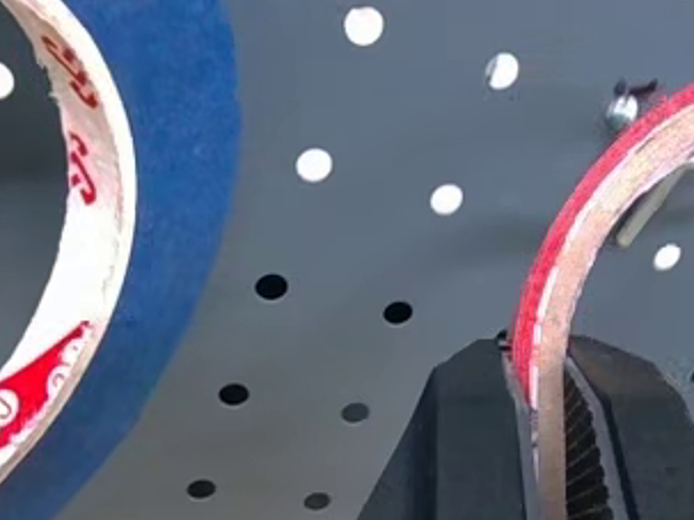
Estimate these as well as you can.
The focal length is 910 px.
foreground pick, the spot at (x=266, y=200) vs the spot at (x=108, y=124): the spot at (x=108, y=124)
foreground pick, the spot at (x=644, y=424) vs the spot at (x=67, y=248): the spot at (x=644, y=424)
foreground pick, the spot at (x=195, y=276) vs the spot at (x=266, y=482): the spot at (x=195, y=276)
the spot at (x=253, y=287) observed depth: 16 cm
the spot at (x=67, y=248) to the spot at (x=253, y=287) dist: 4 cm
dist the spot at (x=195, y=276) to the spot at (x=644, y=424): 8 cm
